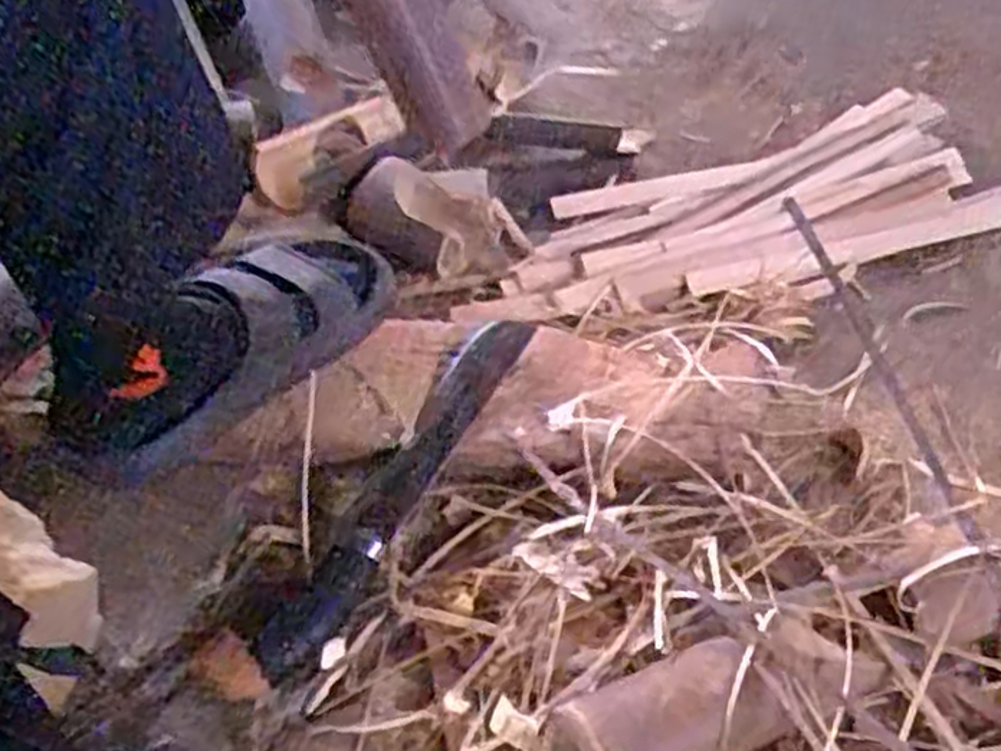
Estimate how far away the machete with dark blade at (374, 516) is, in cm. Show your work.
Endpoints: (536, 332), (224, 693)
Physical size ~ 33.6 cm
Size in pixels = sqrt((536 - 224)**2 + (693 - 332)**2) = 477 px
Focal length ~ 1000 px
Depth = focal length * physical size / size in pixels = 1000 * 33.6 / 477 = 70.4 cm
